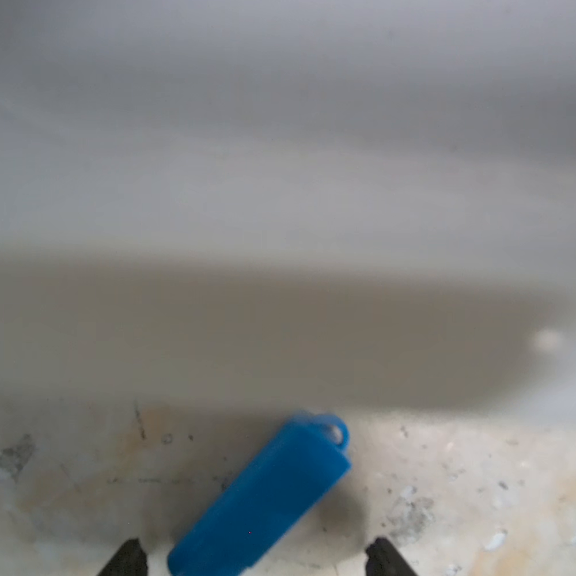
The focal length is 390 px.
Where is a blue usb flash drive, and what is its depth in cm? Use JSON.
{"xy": [301, 462], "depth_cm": 8.8}
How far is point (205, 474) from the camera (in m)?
0.095
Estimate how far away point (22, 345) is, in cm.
8.5
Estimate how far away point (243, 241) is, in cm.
7.9
